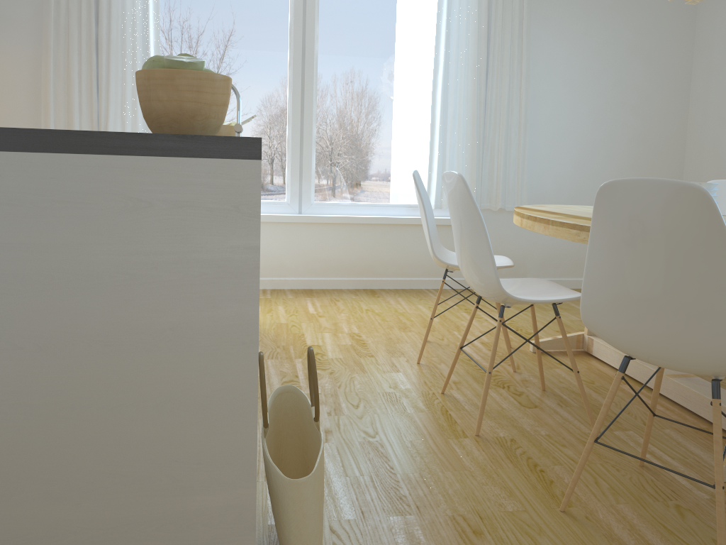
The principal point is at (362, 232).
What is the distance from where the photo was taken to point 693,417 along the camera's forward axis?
2.38 metres

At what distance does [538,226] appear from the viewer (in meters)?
2.56

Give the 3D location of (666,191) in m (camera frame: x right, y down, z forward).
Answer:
(0.66, -0.09, 1.37)

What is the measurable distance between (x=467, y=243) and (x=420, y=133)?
2646 millimetres

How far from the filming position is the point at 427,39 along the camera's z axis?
15.3 ft

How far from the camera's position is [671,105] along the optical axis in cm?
497

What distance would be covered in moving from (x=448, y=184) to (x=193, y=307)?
53.1 inches

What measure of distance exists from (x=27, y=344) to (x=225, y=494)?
445mm

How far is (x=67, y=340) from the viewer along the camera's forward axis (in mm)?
1092

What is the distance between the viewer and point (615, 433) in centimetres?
221

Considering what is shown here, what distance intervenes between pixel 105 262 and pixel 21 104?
12.1 ft

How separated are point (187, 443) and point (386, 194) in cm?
370

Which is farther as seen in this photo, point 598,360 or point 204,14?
point 204,14

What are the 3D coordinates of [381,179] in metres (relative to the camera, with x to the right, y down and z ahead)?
(0.14, -0.40, 4.73)

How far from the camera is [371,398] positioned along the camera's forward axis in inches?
97.3

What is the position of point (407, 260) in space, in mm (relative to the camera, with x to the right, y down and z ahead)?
(335, 205, 4738)

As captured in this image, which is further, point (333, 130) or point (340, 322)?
point (333, 130)

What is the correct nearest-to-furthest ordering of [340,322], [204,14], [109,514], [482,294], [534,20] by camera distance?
[109,514] → [482,294] → [340,322] → [204,14] → [534,20]

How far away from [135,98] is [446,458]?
129 inches

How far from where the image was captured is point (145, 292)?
1105 mm

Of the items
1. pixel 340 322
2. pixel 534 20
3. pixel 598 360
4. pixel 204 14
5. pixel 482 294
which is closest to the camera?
pixel 482 294

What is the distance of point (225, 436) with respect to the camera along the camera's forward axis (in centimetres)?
116

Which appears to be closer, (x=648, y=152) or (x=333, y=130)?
(x=333, y=130)
